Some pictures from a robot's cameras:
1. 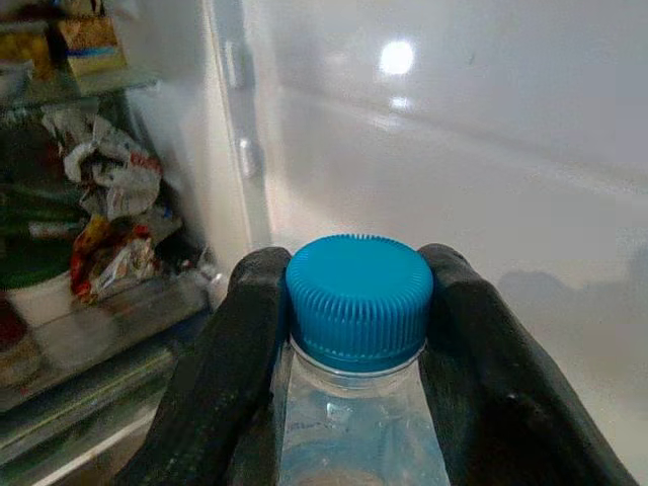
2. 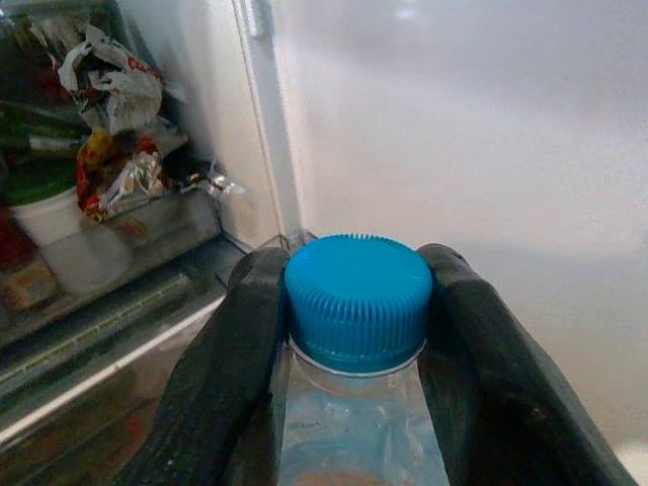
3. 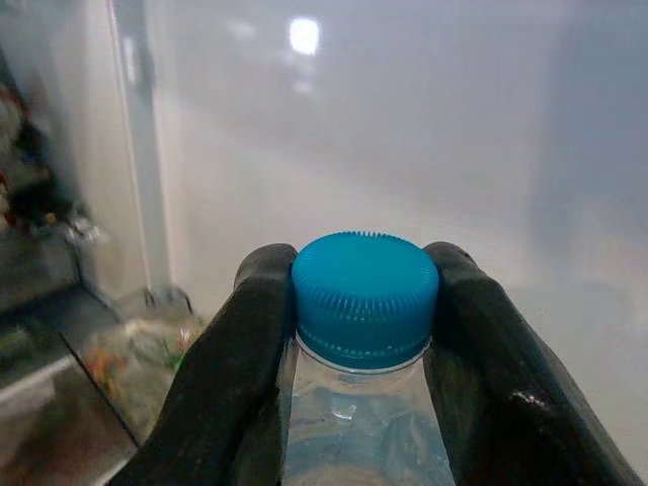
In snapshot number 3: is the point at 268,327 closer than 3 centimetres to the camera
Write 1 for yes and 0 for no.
0
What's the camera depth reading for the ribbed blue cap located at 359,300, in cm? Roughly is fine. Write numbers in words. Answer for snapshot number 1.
seven centimetres
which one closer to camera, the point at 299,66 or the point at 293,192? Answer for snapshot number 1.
the point at 299,66
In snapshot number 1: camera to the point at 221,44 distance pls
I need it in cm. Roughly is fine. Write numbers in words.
thirty-two centimetres
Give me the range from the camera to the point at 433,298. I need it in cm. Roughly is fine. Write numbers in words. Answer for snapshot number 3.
eight centimetres
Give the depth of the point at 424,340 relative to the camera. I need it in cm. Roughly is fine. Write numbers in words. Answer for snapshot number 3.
eight centimetres
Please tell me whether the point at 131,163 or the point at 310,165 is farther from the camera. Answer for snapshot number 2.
the point at 131,163
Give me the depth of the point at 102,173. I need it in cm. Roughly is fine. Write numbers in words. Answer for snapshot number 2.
fifty-one centimetres
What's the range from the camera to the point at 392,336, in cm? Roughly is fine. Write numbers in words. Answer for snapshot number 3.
seven centimetres
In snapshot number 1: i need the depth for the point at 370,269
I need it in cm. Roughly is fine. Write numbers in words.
eight centimetres
